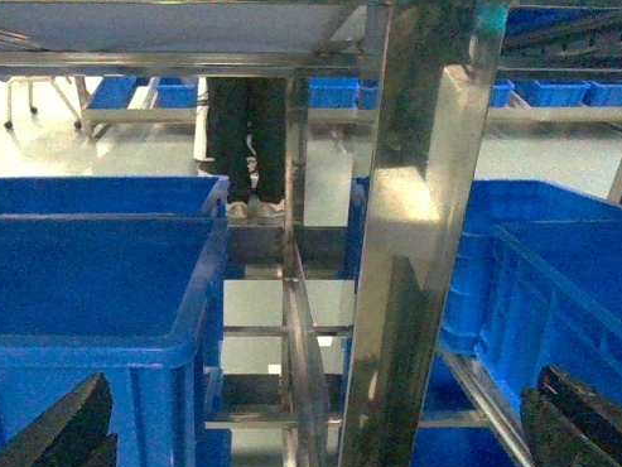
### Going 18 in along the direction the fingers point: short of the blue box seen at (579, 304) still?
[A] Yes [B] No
[B] No

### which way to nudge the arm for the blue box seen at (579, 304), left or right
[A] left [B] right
[B] right

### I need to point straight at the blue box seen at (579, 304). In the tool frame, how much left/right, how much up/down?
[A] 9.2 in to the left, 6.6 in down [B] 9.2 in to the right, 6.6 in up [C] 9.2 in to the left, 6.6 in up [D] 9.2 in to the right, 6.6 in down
[D] 9.2 in to the right, 6.6 in down

